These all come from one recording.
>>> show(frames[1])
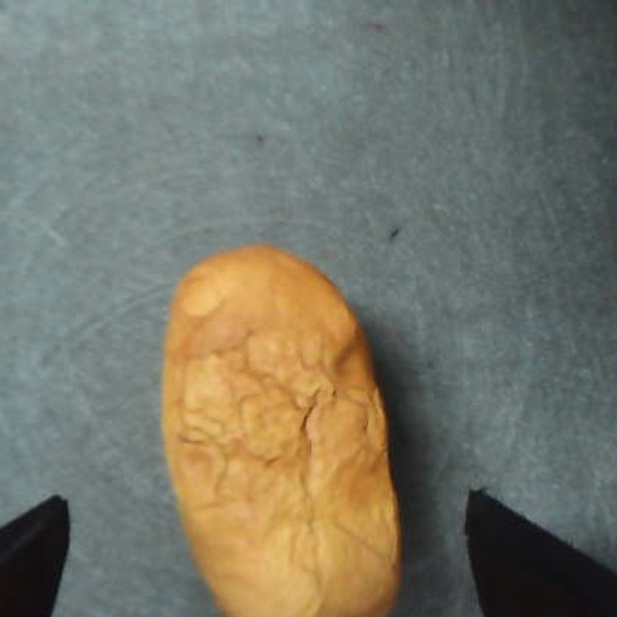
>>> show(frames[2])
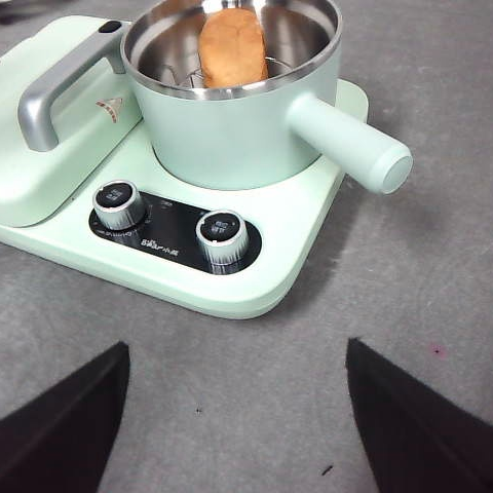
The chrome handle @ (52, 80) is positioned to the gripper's left.
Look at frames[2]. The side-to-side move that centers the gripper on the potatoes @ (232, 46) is 2 millimeters to the left.
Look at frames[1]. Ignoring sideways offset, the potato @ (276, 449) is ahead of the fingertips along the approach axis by 23 millimeters.
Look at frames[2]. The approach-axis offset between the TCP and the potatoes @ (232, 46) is 253 millimeters.
